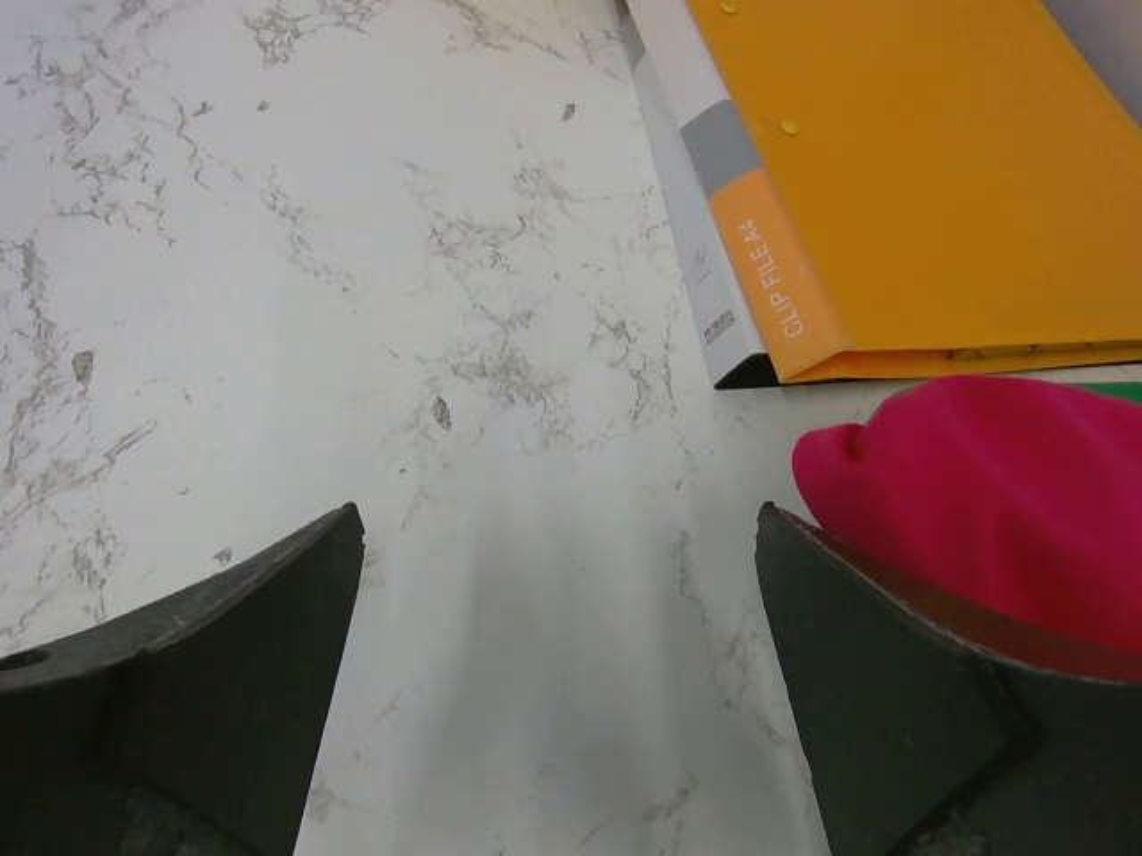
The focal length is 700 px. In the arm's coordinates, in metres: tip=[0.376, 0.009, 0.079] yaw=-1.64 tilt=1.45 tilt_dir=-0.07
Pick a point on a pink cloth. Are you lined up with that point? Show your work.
Pink cloth: at (993, 489)
Going straight down, the gripper lands at: (551, 624)
Error right in the picture ~ 0.078 m
Error up in the picture ~ -0.006 m, after correcting for the viewing angle (in raw pixels, the point is above the landing spot)
Picture right, in the arm's axes = (cos(yaw), sin(yaw)) = (cos(-1.64), sin(-1.64)) = (-0.069, -0.998)
Picture up, in the arm's axes = (-sin(yaw), cos(yaw)) = (0.998, -0.069)
Move = error right * picture right + error up * picture up = 0.078 * (-0.069, -0.998) + (-0.006) * (0.998, -0.069) = (-0.011, -0.077) m
Goal = tip + move = (0.376, 0.009) + (-0.011, -0.077) = (0.365, -0.068) m
Length of the move = sqrt((-0.011)**2 + (-0.077)**2) = 0.078 m
Lined up (within 0.02 m)? 0.078 >= 0.02, so no
